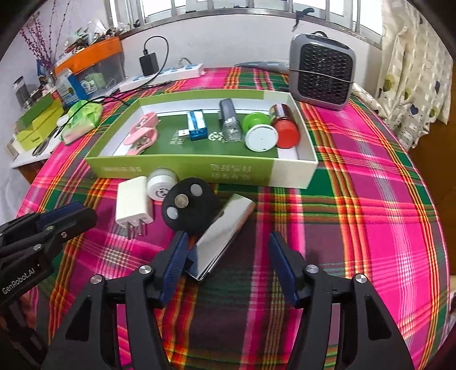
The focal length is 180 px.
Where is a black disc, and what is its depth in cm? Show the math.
Pixel: (189, 207)
Edges: (172, 230), (208, 183)
Size in pixels = sqrt((208 - 172)**2 + (230 - 183)**2) = 59 px
Real size ~ 4.4 cm
Depth = focal length * real size / size in pixels = 180 * 4.4 / 59 = 13.4 cm
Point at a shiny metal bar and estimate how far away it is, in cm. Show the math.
Pixel: (225, 236)
Edges: (207, 228), (228, 243)
Size in pixels = sqrt((228 - 207)**2 + (243 - 228)**2) = 26 px
Real size ~ 1.8 cm
Depth = focal length * real size / size in pixels = 180 * 1.8 / 26 = 12.5 cm
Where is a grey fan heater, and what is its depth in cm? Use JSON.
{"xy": [323, 72], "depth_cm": 20.0}
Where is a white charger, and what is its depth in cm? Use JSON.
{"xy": [133, 206], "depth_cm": 12.9}
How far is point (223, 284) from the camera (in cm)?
10.9
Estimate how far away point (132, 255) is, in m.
0.122
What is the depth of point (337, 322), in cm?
8.1
